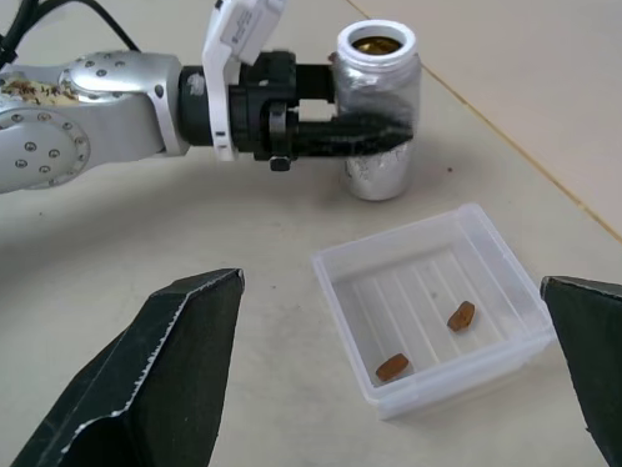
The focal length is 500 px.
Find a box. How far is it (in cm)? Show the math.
Pixel: (396, 284)
Edges: (343, 340), (524, 271)
Size in pixels = √((524 - 343)² + (340 - 271)²) = 194 px
True size ≈ 11.1 cm
Distance from the camera = focal length · true size / size in pixels = 500 · 11.1 / 194 = 28.6 cm
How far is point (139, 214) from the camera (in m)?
0.35
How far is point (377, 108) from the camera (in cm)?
29.4
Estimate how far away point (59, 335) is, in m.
0.29
